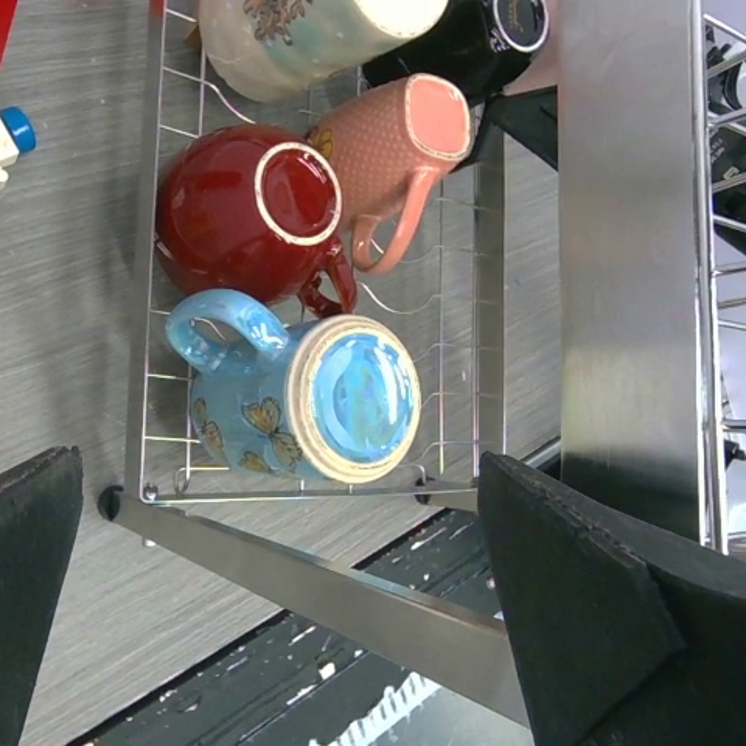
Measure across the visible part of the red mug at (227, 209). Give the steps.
Actual size ~ 10.3 cm
Opposite edges: (159, 197), (336, 229)
Apparent size = sqrt((336 - 159)**2 + (229 - 197)**2) = 180 px
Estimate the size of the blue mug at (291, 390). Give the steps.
Actual size ~ 12.5 cm
Opposite edges: (196, 371), (419, 416)
Apparent size = sqrt((419 - 196)**2 + (416 - 371)**2) = 227 px
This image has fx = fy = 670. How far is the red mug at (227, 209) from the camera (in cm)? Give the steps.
Distance = focal length * actual size / apparent size = 670 * 10.3 / 180 = 38.3 cm
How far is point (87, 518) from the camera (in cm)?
42.4
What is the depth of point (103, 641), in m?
0.424
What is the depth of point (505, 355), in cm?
62.2
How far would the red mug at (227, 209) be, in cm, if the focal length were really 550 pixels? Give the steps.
Distance = focal length * actual size / apparent size = 550 * 10.3 / 180 = 31.5 cm
